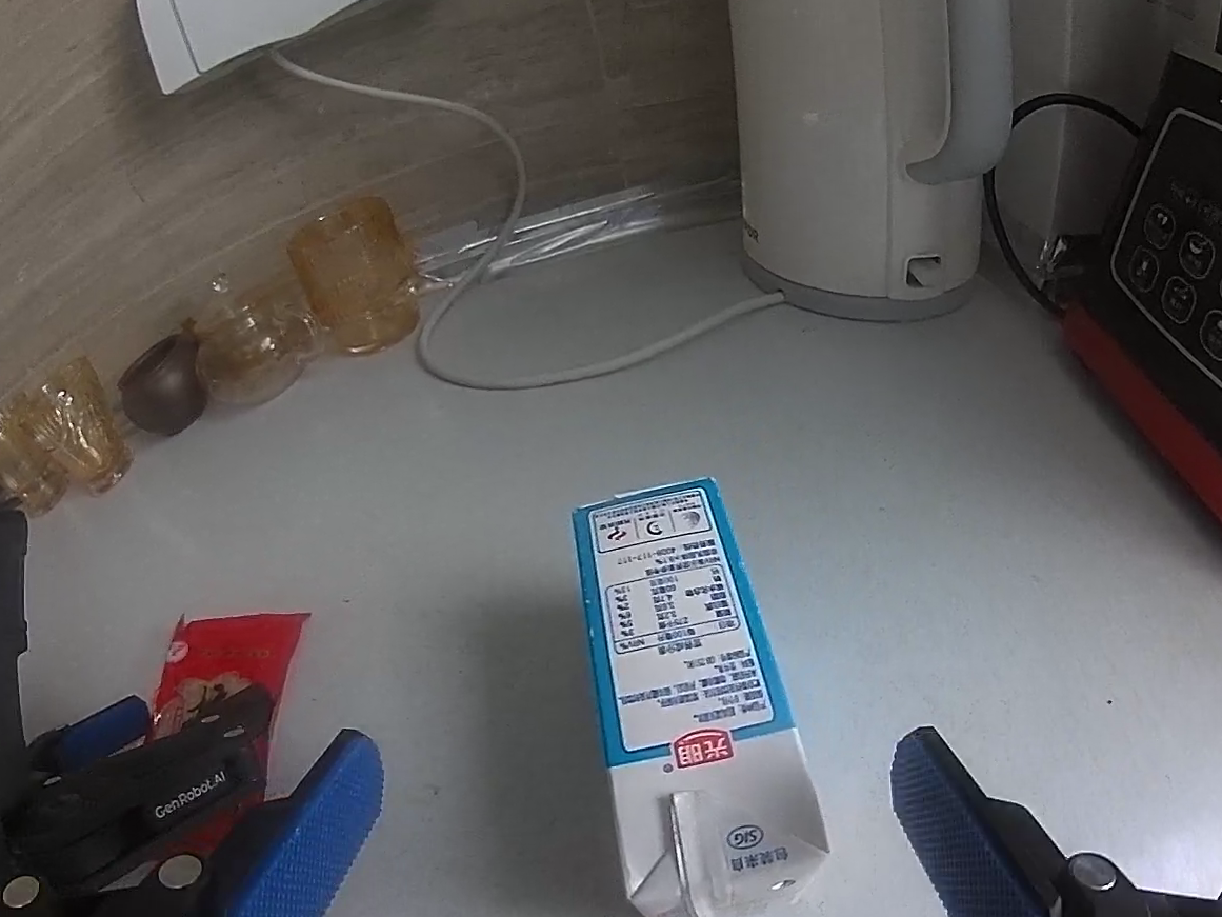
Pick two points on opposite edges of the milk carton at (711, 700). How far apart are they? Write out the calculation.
Actual size: about 3.9 cm
Edge pixels: (600, 724), (782, 686)
Size in the image = sqrt((782 - 600)^2 + (724 - 686)^2) = 186 px
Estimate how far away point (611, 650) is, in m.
0.15
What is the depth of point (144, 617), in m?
0.28
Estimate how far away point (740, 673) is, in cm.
13.7
